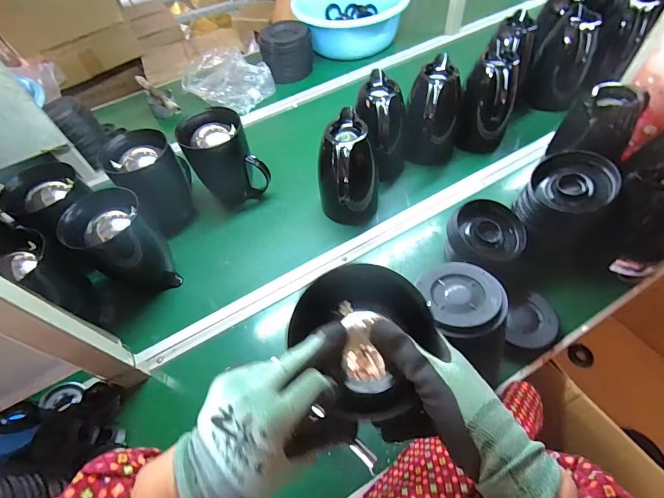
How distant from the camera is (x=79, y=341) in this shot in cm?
48.3

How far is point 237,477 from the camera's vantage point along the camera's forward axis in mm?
234

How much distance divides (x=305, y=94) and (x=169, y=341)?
82.9 cm

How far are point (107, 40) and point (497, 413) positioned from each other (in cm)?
183.7

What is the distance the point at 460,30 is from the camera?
3.840 ft

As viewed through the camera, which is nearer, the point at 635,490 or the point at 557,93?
the point at 635,490

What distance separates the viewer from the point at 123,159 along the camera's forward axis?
686mm

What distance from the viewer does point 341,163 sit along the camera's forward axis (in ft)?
1.99

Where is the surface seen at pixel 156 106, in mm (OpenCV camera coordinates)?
(-522, -424, 1036)

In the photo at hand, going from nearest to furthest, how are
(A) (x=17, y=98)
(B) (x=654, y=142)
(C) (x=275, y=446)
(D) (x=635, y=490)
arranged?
(C) (x=275, y=446) → (D) (x=635, y=490) → (B) (x=654, y=142) → (A) (x=17, y=98)

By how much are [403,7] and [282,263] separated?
94.6 centimetres

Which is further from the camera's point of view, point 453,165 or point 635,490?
point 453,165

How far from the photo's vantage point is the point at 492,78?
741mm

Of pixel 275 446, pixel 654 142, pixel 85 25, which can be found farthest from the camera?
pixel 85 25

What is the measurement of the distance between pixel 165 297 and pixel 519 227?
684 millimetres

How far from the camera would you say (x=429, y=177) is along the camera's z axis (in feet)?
2.75

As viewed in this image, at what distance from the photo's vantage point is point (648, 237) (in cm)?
56.0

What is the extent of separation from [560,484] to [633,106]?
2.199 ft

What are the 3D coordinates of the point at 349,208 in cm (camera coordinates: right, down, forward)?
(3.5, -8.3, 71.6)

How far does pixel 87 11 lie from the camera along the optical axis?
1.33 metres

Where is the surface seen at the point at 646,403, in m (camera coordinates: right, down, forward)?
(0.756, 0.370, 0.839)

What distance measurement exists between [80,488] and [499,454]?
290 mm

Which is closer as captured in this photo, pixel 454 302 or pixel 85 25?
pixel 454 302
